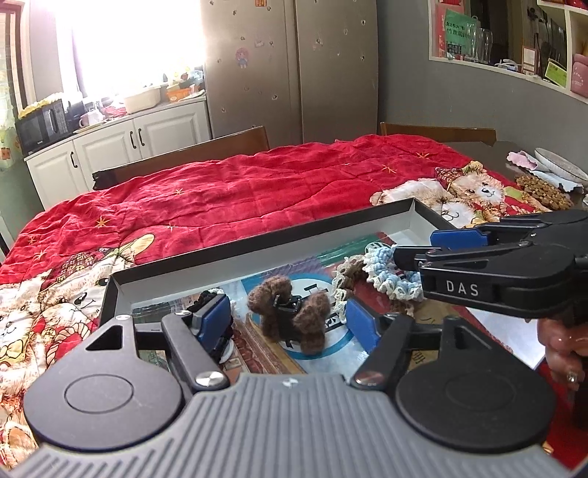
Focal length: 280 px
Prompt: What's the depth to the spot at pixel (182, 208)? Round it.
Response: Roughly 36 centimetres

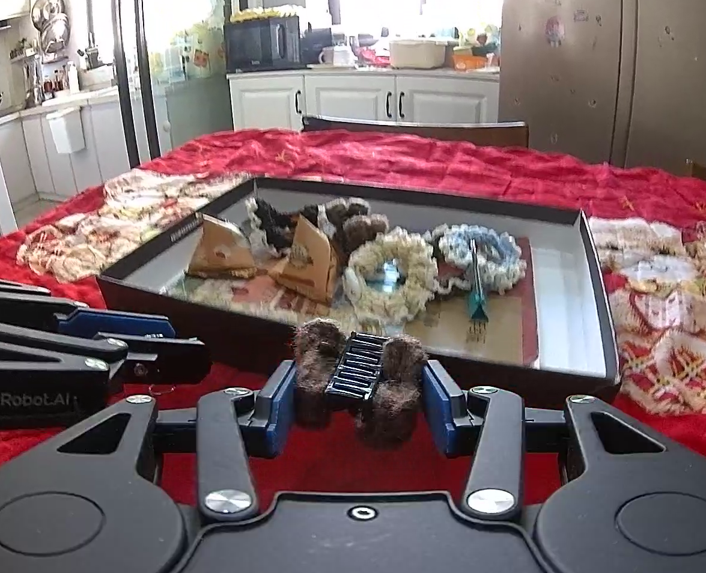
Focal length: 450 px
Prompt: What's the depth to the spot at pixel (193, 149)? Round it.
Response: Roughly 70 centimetres

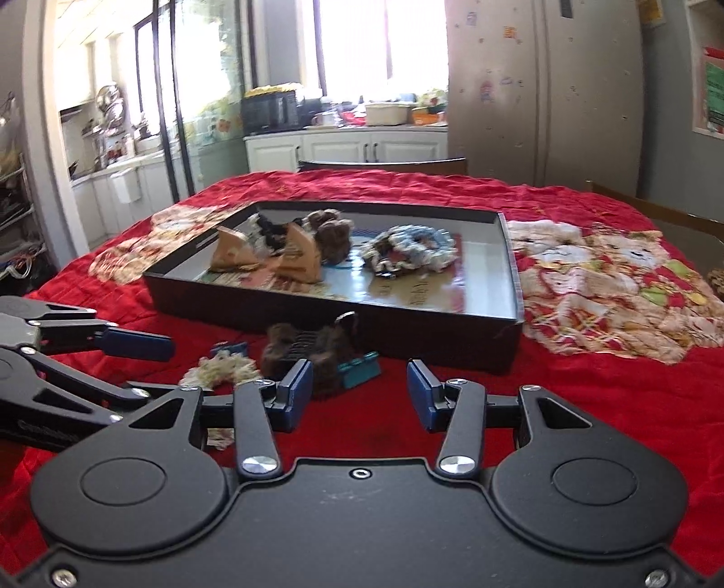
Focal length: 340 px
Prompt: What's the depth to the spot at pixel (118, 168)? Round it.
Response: Roughly 240 centimetres

